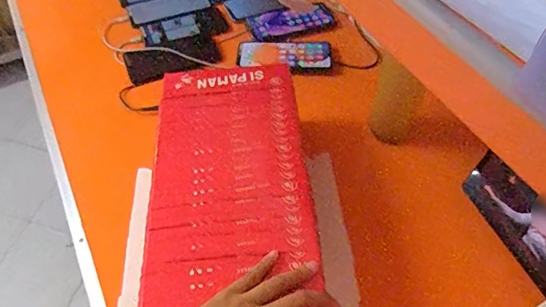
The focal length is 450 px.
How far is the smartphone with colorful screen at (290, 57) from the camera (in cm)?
81.6
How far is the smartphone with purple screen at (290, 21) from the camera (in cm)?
87.7
